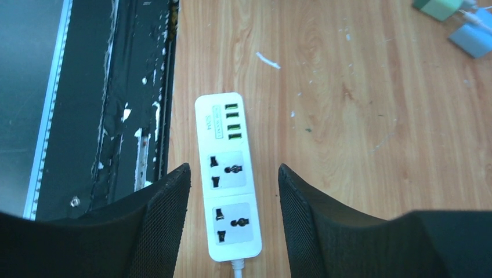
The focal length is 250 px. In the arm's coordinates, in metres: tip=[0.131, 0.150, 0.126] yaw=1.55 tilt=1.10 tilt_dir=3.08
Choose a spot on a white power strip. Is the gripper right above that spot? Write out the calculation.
White power strip: at (228, 180)
Spot straight below the gripper: (230, 179)
Offset right in the picture ~ -0.002 m
Offset up in the picture ~ -0.001 m
Picture right, in the arm's axes = (cos(yaw), sin(yaw)) = (cos(1.55), sin(1.55)) = (0.021, 1.000)
Picture up, in the arm's axes = (-sin(yaw), cos(yaw)) = (-1.000, 0.021)
Move = offset right * picture right + offset up * picture up = -0.002 * (0.021, 1.000) + (-0.001) * (-1.000, 0.021) = (0.001, -0.002) m
New position = tip + move = (0.131, 0.150) + (0.001, -0.002) = (0.132, 0.148) m
Distance to move = sqrt(0.001**2 + (-0.002)**2) = 0.002 m
Lined up (within 0.02 m)? 0.002 < 0.02, so yes
